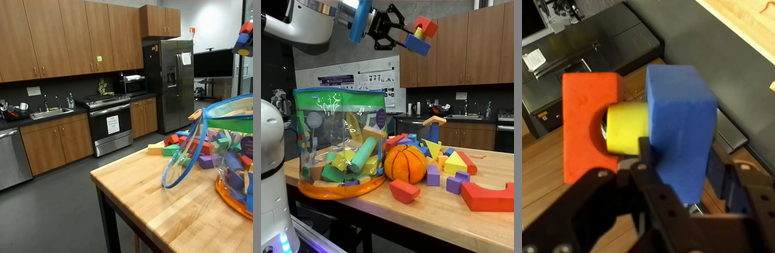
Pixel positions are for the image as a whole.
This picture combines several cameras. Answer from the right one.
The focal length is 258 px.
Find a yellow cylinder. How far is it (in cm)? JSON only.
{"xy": [627, 127], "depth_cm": 16.5}
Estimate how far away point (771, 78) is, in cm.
187.3
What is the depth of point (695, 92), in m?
0.149
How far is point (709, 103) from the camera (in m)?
0.141
